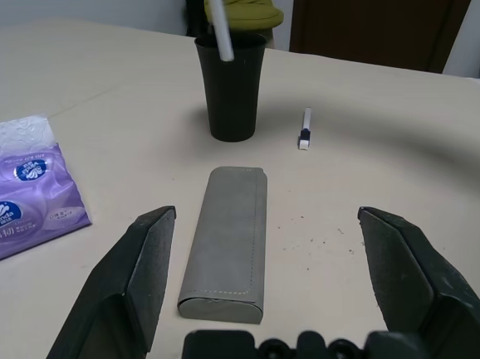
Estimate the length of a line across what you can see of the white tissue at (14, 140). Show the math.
True size: about 2.8 cm
Endpoints: (10, 120), (17, 154)
Apparent size = sqrt((17 - 10)^2 + (154 - 120)^2) = 35 px
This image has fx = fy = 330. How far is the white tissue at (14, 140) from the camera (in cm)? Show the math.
Distance = focal length * true size / apparent size = 330 * 2.8 / 35 = 26.4 cm
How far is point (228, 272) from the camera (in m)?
0.230
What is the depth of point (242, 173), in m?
0.318
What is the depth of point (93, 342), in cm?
7.0
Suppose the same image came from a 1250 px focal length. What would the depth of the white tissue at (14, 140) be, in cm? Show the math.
Distance = focal length * true size / apparent size = 1250 * 2.8 / 35 = 100.0 cm
